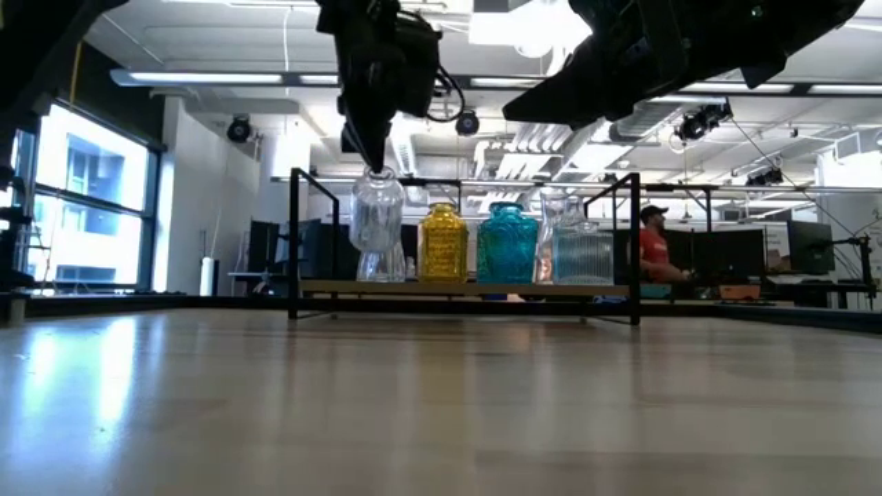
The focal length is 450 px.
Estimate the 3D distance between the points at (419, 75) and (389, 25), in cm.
9.5
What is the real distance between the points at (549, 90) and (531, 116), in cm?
2.3
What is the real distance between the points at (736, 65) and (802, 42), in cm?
6.2
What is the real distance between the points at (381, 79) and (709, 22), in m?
0.331
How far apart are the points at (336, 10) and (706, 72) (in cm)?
41.4
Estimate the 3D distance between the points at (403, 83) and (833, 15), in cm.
39.1
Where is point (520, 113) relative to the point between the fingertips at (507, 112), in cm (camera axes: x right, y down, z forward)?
0.9, 0.3, -0.6
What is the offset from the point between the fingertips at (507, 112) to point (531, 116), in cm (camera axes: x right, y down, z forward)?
1.7, 0.5, -0.7
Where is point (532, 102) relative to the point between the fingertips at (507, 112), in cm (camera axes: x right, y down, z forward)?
1.8, -0.5, -0.9
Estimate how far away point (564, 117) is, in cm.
35.7
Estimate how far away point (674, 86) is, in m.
0.278
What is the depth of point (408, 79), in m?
0.533
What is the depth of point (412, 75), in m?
0.537
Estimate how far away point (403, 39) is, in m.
0.564
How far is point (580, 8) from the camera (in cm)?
37.5
